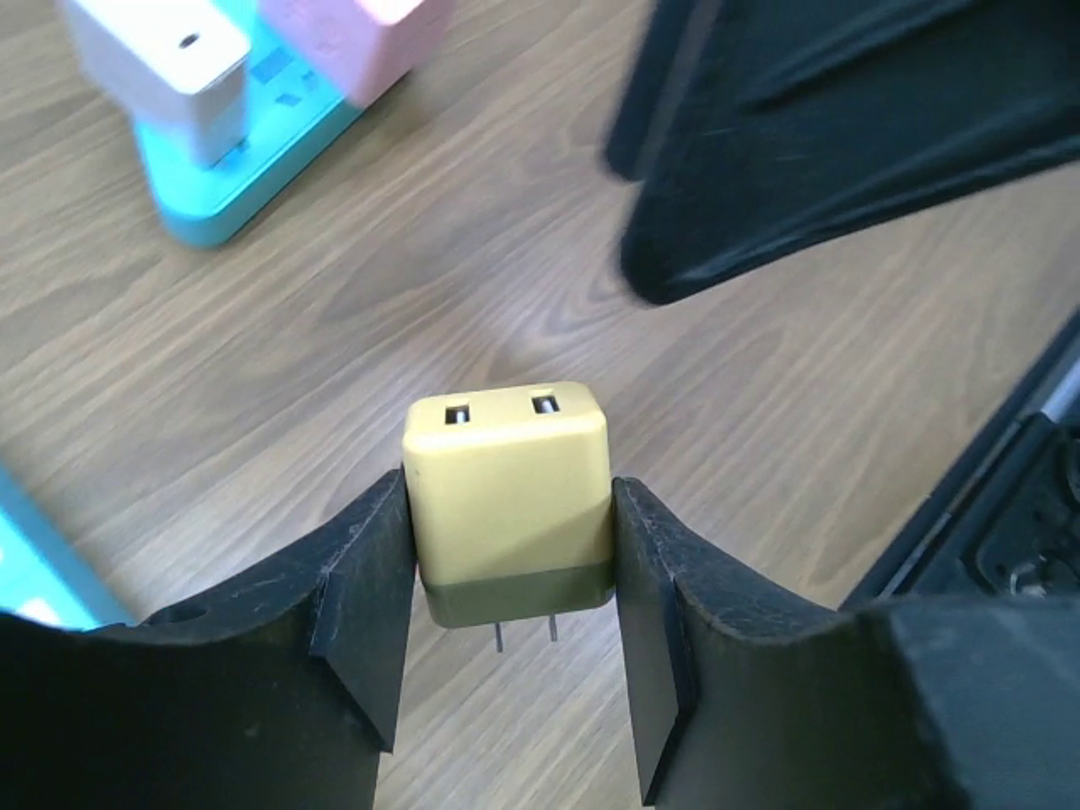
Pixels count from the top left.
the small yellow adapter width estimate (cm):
3.9
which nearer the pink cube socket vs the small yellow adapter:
small yellow adapter
